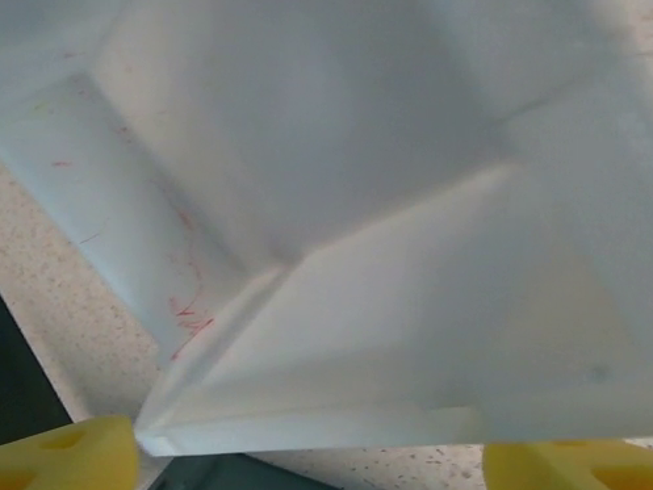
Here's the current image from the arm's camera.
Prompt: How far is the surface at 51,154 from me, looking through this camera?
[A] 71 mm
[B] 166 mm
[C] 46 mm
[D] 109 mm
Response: B

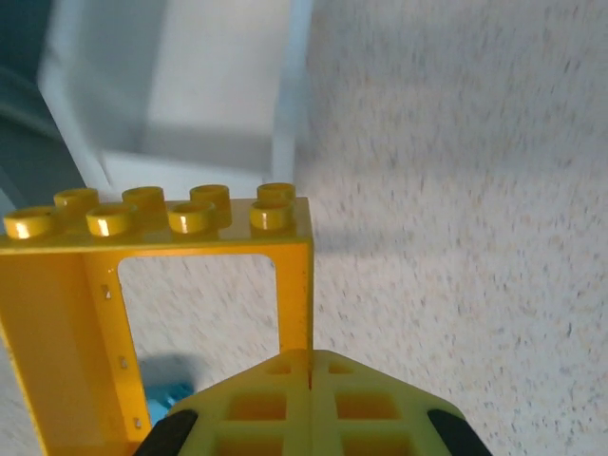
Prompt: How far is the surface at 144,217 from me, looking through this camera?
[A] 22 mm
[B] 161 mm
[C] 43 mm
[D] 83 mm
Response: D

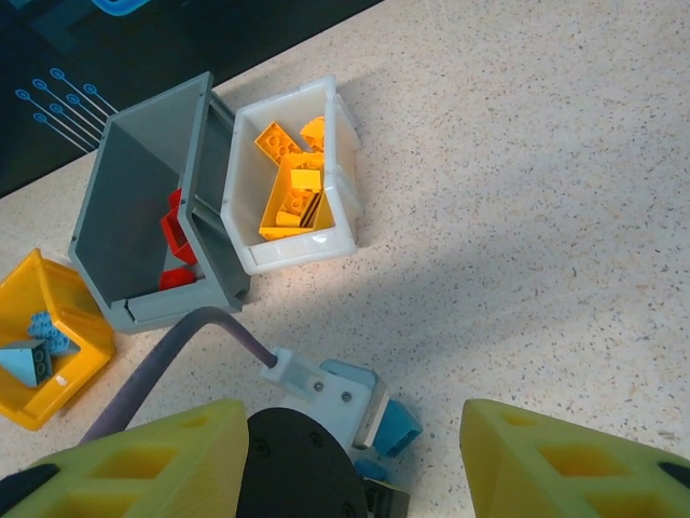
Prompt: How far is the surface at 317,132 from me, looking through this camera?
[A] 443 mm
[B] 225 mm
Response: A

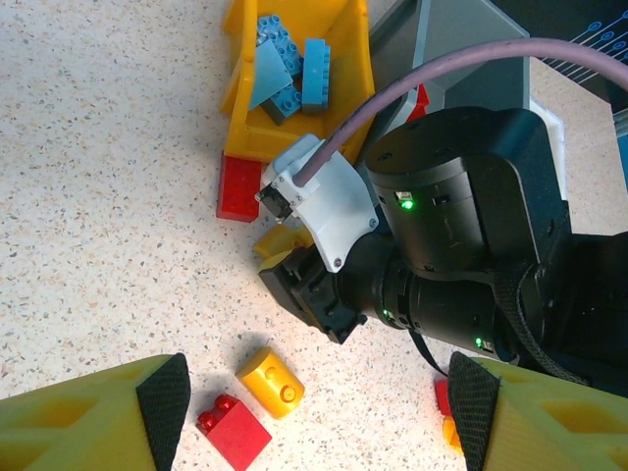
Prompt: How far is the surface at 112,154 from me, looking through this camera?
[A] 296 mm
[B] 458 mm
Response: A

